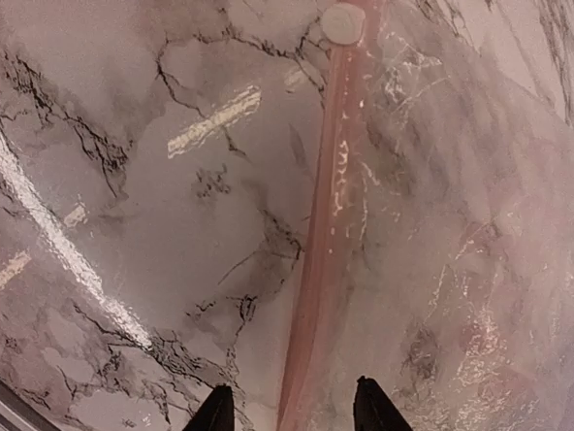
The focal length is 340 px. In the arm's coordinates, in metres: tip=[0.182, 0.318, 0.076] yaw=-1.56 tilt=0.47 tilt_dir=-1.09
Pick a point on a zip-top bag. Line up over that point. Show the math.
Zip-top bag: at (470, 291)
Where the gripper would land: (231, 308)
Offset right in the picture: about 0.184 m
Offset up in the picture: about -0.032 m (as if seen from straight overhead; perspective puts the point's pixel above the landing spot)
Picture right, in the arm's axes = (cos(yaw), sin(yaw)) = (cos(-1.56), sin(-1.56)) = (0.011, -1.000)
Picture up, in the arm's axes = (-sin(yaw), cos(yaw)) = (1.000, 0.011)
Move = offset right * picture right + offset up * picture up = 0.184 * (0.011, -1.000) + (-0.032) * (1.000, 0.011) = (-0.030, -0.184) m
Target = tip + move = (0.182, 0.318) + (-0.030, -0.184) = (0.152, 0.134) m
Distance to move = sqrt((-0.030)^2 + (-0.184)^2) = 0.186 m
Already lined up (within 0.02 m)? 0.186 >= 0.02, so no
